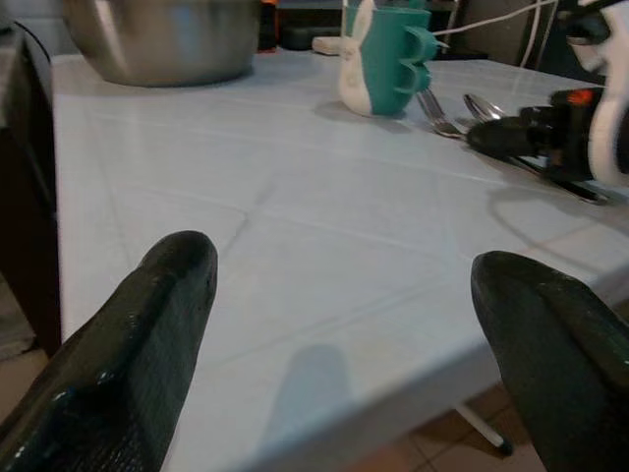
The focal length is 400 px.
The camera's distance to point (237, 94) comes out to 18.4 in.
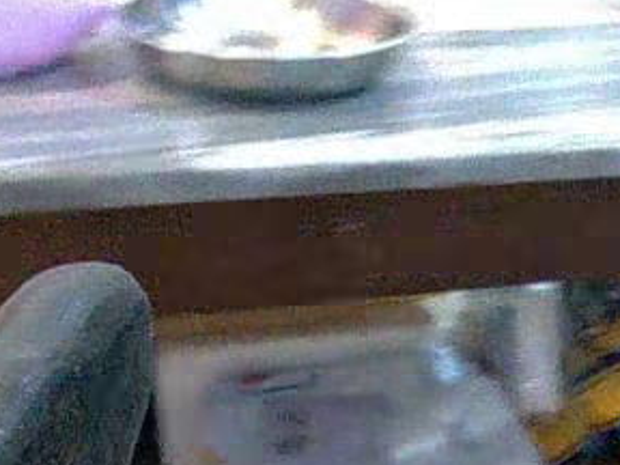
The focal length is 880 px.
The camera's distance to point (57, 418) comes out to 2.9 in.
